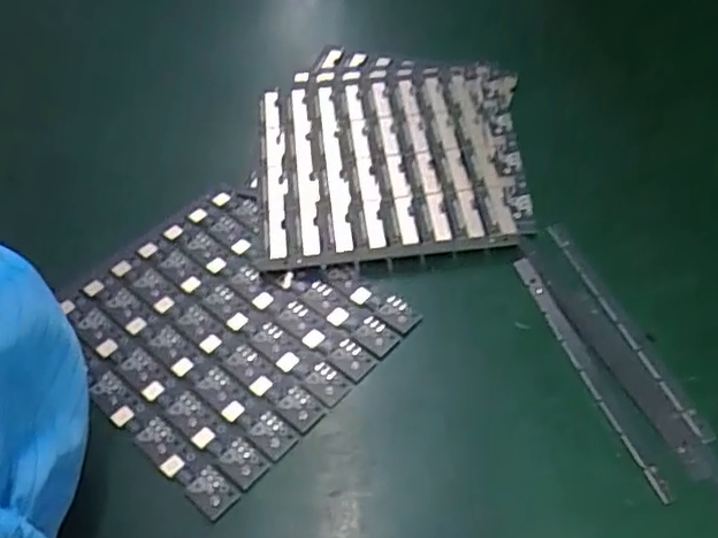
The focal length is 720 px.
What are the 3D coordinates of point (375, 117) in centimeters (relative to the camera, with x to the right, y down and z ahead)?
(0.7, -6.6, 31.2)

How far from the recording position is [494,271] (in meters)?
0.26

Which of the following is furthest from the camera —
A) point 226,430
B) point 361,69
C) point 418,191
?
point 361,69

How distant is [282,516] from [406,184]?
0.14 metres

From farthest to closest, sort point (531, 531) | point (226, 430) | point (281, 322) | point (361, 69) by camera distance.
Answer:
1. point (361, 69)
2. point (281, 322)
3. point (226, 430)
4. point (531, 531)

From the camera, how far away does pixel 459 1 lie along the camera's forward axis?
469mm

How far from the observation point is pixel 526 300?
25.3 cm

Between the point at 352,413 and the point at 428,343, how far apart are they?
3.6 cm

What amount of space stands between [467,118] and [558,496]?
165 mm

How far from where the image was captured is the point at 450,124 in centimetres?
30.6

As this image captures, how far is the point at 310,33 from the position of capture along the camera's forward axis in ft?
1.35

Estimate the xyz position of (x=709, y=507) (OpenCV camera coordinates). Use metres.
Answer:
(0.100, 0.068, 0.206)

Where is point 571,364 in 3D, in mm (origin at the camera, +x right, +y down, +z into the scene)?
(70, 32, 237)

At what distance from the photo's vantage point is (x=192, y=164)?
33.0cm

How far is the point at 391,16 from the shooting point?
44.2 cm

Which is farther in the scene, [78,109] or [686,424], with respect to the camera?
[78,109]

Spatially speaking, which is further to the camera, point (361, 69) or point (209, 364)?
point (361, 69)

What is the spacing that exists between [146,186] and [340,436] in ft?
0.61

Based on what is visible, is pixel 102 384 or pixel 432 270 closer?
pixel 102 384

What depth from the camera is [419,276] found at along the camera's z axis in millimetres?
263

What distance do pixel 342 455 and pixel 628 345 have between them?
0.10 m

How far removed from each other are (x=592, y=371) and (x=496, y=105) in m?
0.14

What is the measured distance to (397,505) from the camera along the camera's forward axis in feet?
0.69
